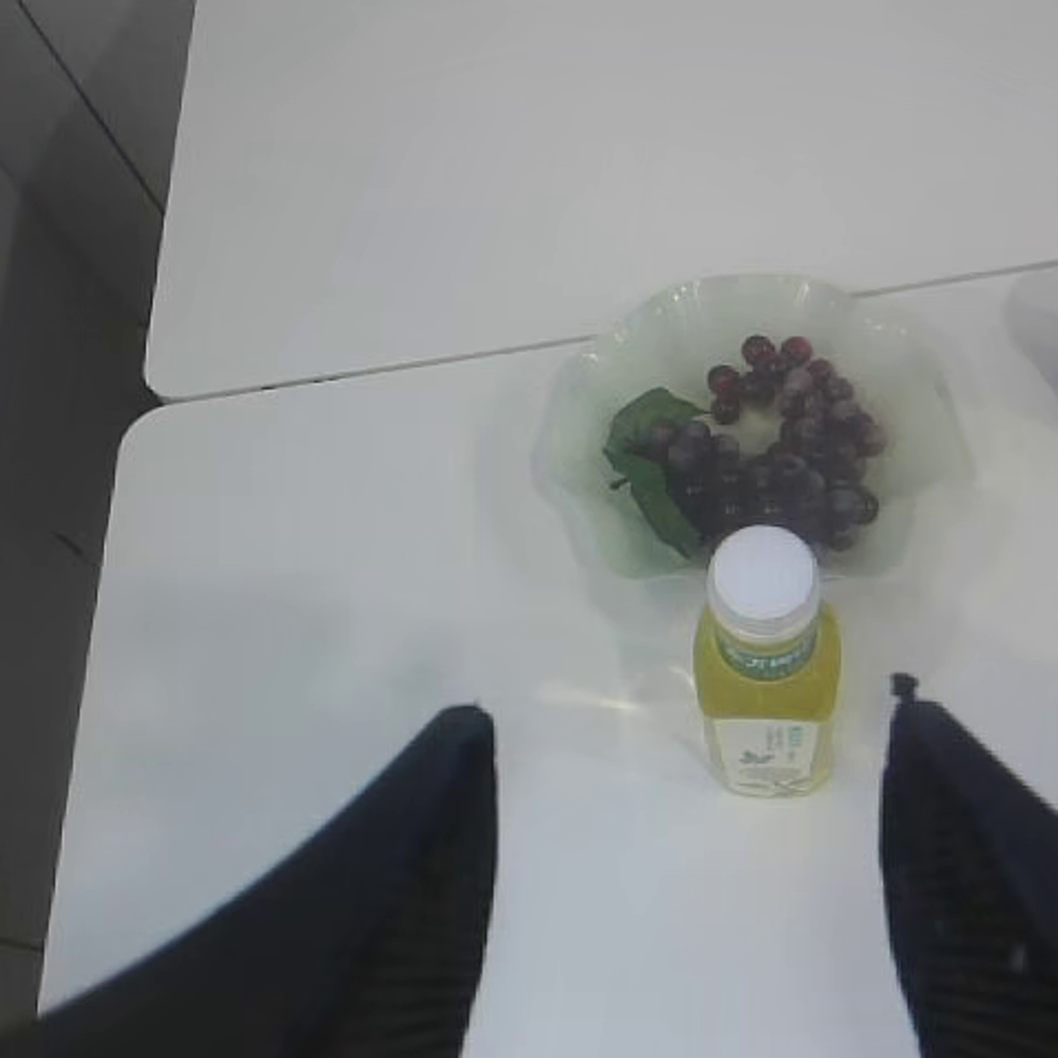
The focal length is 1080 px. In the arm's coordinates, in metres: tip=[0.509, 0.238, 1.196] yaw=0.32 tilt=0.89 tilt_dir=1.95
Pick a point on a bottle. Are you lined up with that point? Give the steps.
Bottle: at (769, 640)
Where the gripper would land if lowered vertically: (744, 1044)
Error right in the image ≈ 0.014 m
Error up in the image ≈ 0.118 m
Image right, in the arm's axes = (cos(yaw), sin(yaw)) = (cos(0.32), sin(0.32)) = (0.949, 0.315)
Image up, in the arm's axes = (-sin(yaw), cos(yaw)) = (-0.315, 0.949)
Move = error right × image right + error up × image up = 0.014 × (0.949, 0.315) + 0.118 × (-0.315, 0.949) = (-0.024, 0.116) m
Goal = tip + move = (0.509, 0.238) + (-0.024, 0.116) = (0.485, 0.354) m
Distance to move = √((-0.024)² + 0.116²) = 0.118 m
Lined up (within 0.02 m)? 0.118 ≥ 0.02, so no
